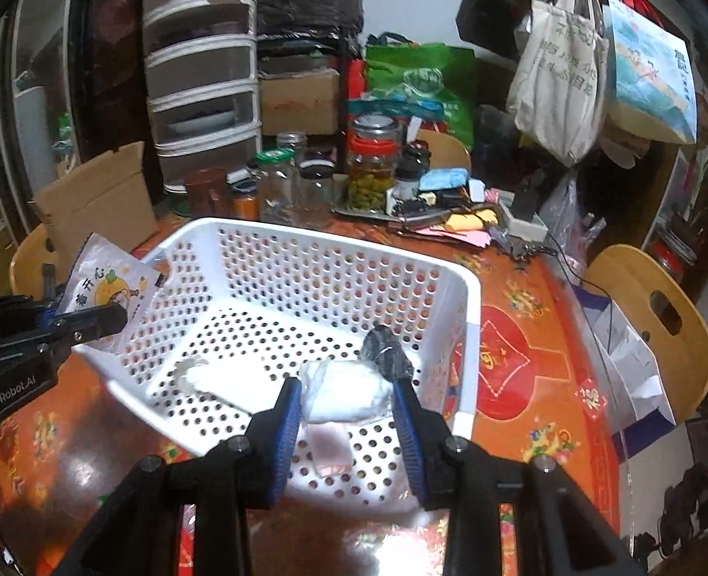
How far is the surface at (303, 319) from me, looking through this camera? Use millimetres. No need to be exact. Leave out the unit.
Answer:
344
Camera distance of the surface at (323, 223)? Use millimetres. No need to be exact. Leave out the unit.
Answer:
529
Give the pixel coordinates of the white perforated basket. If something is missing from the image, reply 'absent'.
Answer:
(466, 314)
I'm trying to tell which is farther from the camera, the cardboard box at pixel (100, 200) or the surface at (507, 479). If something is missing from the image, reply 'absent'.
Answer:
cardboard box at pixel (100, 200)
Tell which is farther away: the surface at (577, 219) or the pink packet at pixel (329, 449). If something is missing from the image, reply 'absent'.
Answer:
surface at (577, 219)
